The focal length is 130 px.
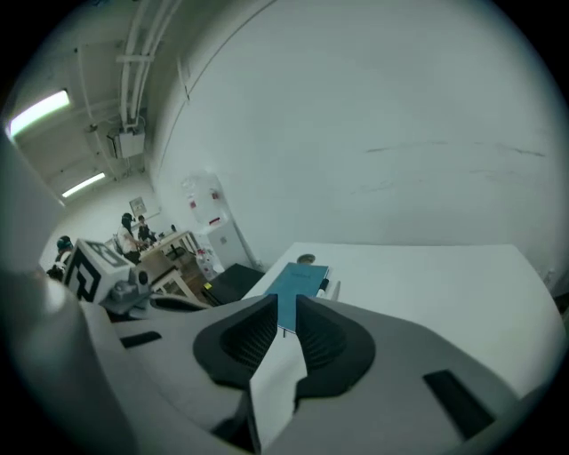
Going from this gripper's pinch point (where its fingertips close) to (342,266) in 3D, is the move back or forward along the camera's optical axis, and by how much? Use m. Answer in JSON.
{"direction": "forward", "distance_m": 0.285}

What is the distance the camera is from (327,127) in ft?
1.62

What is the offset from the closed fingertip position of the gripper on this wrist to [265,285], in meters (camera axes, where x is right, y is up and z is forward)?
(-0.060, -0.134, 0.310)

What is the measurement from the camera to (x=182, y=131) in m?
1.10

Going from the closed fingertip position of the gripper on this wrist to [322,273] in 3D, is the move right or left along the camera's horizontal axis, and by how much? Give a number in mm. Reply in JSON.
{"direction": "right", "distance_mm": 114}

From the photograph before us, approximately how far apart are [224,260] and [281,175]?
917mm

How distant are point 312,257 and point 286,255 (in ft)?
0.37

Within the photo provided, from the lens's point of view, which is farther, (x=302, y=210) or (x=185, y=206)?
(x=185, y=206)

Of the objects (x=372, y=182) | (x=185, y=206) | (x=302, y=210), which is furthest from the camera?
(x=185, y=206)

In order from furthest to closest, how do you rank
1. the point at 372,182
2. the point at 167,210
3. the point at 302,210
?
the point at 167,210 → the point at 302,210 → the point at 372,182

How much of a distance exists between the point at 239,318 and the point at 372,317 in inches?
2.98

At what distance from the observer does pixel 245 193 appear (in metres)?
0.96

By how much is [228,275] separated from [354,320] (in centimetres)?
113.6

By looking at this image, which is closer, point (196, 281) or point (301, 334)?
point (301, 334)

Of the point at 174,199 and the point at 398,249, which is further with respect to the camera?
the point at 174,199

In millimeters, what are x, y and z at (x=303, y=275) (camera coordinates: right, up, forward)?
(53, -143, 390)

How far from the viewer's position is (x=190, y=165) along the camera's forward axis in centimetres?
125.9

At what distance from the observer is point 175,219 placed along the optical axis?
2.66 m

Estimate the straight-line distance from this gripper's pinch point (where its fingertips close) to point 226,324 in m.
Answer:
0.06

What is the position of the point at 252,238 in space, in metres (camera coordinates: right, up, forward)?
(-0.293, -0.090, 1.173)

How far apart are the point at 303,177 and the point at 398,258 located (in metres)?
0.55

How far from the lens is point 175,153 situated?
1.37m

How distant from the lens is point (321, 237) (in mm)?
774

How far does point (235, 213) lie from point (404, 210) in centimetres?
118.7

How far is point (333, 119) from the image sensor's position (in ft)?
1.52

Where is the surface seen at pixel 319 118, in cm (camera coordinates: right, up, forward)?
(15.0, 48.9, 49.0)

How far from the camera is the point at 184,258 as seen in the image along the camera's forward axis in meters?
3.14
